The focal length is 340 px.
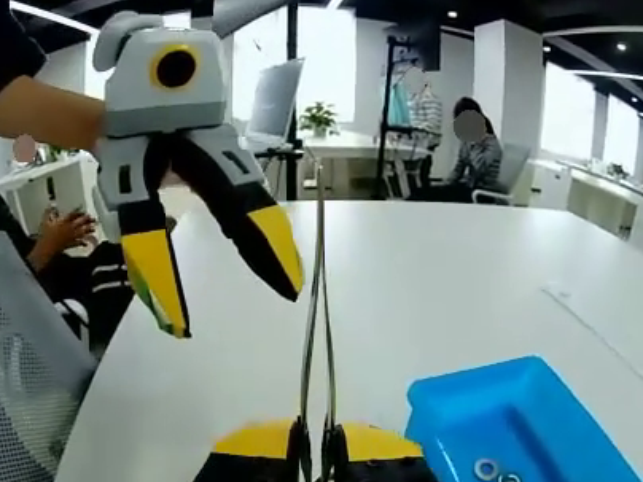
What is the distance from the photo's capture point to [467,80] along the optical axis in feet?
13.292

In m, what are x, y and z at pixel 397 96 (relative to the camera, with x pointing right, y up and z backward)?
(0.443, 0.866, -1.833)

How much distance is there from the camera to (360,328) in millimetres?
337

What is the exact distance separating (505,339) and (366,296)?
0.172 meters

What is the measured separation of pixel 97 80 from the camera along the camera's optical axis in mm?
3428

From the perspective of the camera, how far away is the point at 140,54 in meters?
0.142

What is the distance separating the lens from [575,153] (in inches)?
163.54

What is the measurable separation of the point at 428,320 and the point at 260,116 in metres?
0.844

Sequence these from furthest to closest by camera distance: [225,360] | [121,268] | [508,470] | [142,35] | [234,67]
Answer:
[234,67]
[121,268]
[225,360]
[508,470]
[142,35]

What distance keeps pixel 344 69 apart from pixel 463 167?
2619 millimetres

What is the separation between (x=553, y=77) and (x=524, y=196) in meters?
2.315

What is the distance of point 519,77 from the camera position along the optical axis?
11.017 ft

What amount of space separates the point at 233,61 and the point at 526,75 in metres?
3.732

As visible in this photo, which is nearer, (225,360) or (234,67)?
(225,360)

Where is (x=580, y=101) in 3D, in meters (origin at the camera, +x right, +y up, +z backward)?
(4.185, 2.412, -3.936)

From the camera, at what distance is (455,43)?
389.7cm

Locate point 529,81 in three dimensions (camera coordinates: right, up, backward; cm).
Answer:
(265.5, 212.6, -339.4)

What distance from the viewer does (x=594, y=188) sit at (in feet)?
7.610

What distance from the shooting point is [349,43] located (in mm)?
3874

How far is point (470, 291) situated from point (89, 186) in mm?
3421

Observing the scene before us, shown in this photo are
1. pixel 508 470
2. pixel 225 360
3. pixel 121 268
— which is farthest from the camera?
pixel 121 268

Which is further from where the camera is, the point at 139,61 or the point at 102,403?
the point at 102,403

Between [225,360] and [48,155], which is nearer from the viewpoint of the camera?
[225,360]
